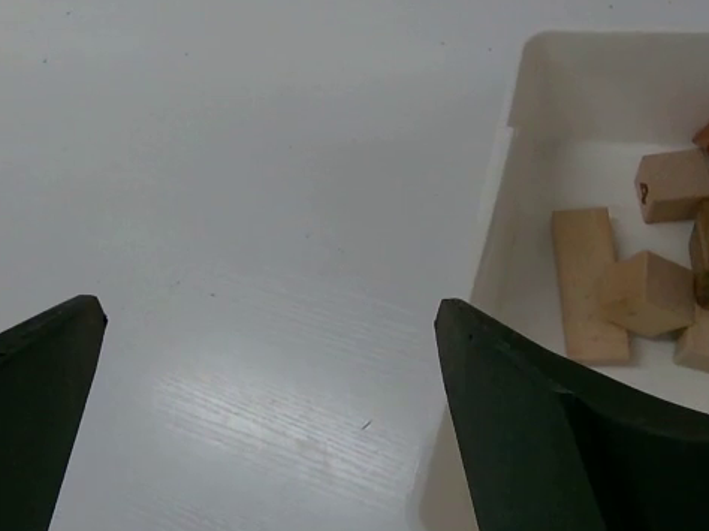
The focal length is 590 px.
required lateral move for the white tray at pixel (500, 187) ... right
camera-to-white tray at pixel (500, 187) distance ... 29.3 centimeters
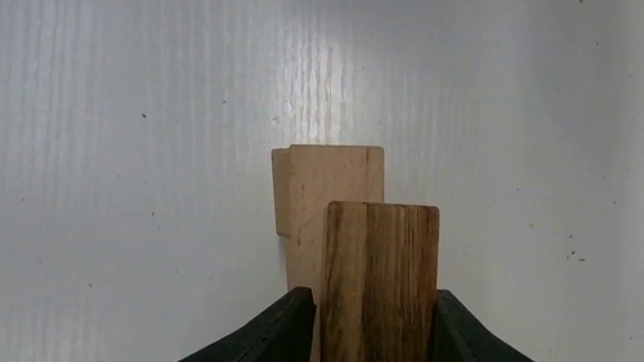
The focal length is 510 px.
required lateral move for the wood block tower at pixel (334, 182) ... left
camera-to-dark-brown striped wooden block at pixel (379, 317) distance ... 13.0 centimeters
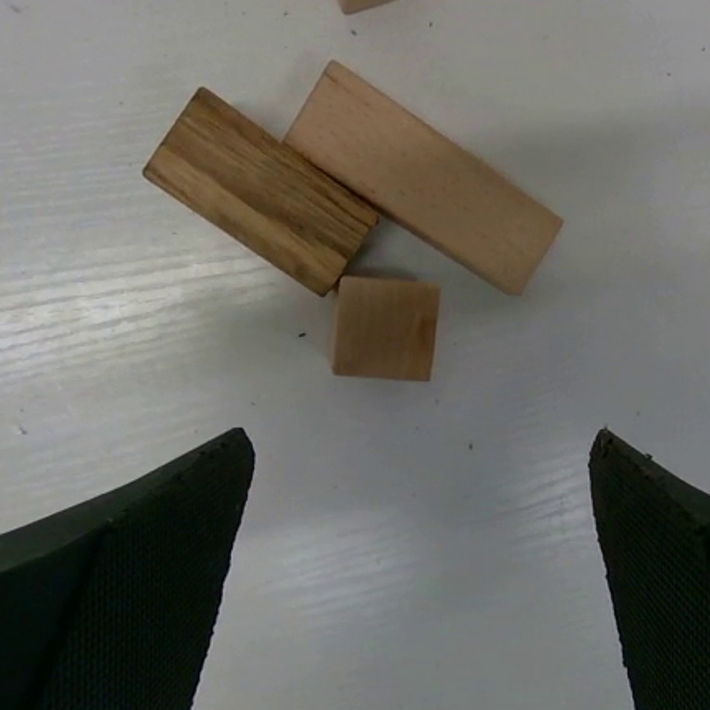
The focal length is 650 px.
required lateral move for the small tan cube ... left
camera-to-dark streaked block at pixel (261, 192) distance ... 18.2 centimeters
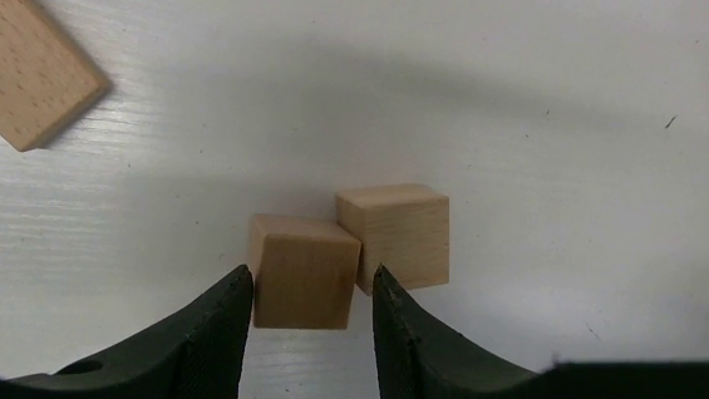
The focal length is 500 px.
required lateral move for the wood block tower at pixel (394, 235) ... right
camera-to-wood block tower at pixel (394, 235) distance ... 15.4 centimeters
